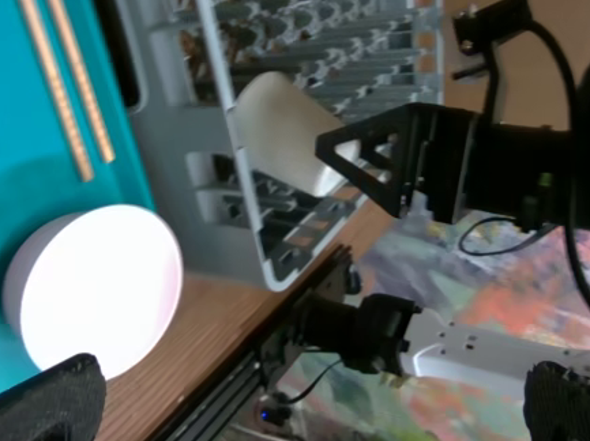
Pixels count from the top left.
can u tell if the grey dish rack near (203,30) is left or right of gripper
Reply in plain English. In the photo, the grey dish rack near (203,30) is found to the left of the gripper.
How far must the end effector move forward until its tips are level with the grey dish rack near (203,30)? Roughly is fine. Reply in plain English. The grey dish rack near (203,30) lies ahead of the gripper tips, along the gripper axis, by 0.22 m.
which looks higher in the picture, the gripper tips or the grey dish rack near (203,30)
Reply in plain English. In the picture, the grey dish rack near (203,30) appears higher than the gripper tips.
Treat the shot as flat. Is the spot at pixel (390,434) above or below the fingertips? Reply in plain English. In the shot, the spot at pixel (390,434) is below the fingertips.
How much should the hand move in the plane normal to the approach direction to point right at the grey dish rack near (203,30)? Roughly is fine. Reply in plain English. The in-plane displacement from the gripper axis to the grey dish rack near (203,30) amounts to 0.07 m to the left and 0.06 m up.
